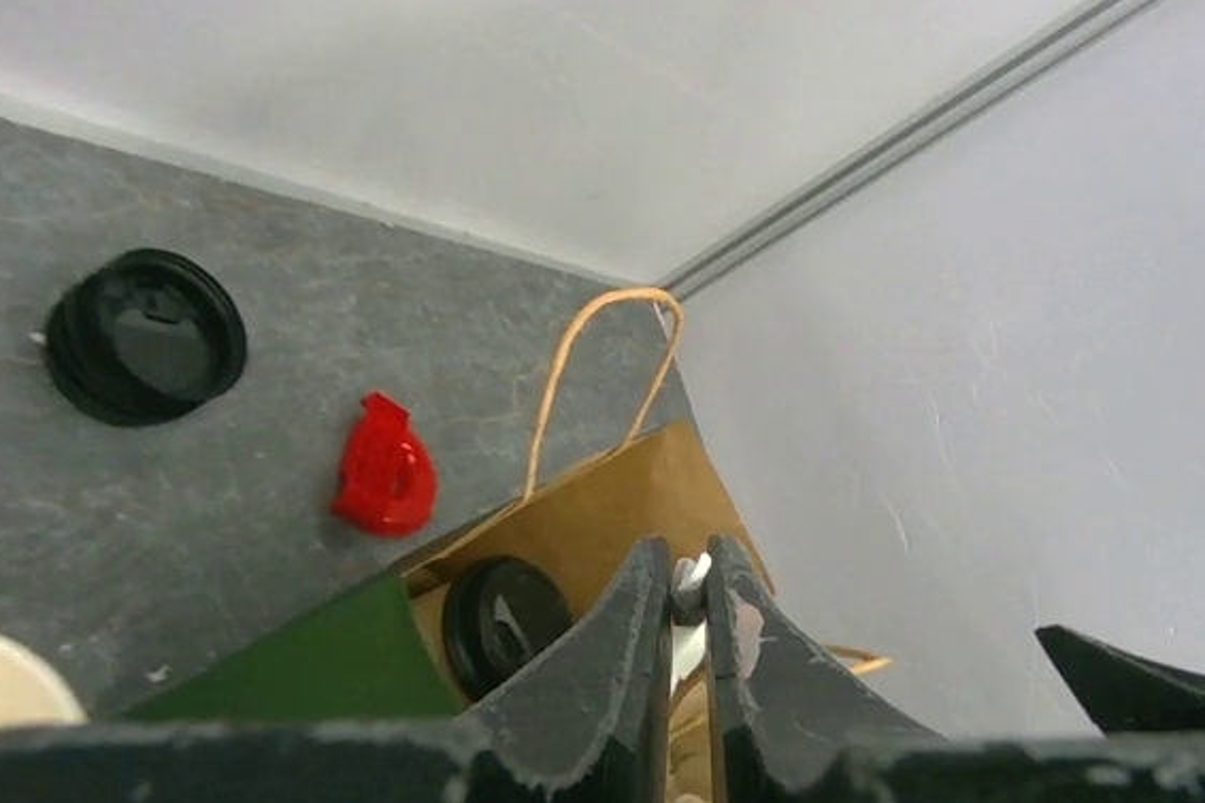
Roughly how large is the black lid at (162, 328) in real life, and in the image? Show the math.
Actual span ≈ 10.5 cm
Endpoints: (59, 386), (226, 293)
Apparent span = √((226 − 59)² + (386 − 293)²) = 191 px
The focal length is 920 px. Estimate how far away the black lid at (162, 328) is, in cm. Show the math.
Depth = focal length × actual span ÷ apparent span = 920 × 10.5 ÷ 191 = 50.6 cm
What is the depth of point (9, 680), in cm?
26.6
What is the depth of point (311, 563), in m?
0.594
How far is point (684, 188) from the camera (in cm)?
92.4
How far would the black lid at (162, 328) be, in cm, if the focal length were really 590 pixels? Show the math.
Depth = focal length × actual span ÷ apparent span = 590 × 10.5 ÷ 191 = 32.4 cm
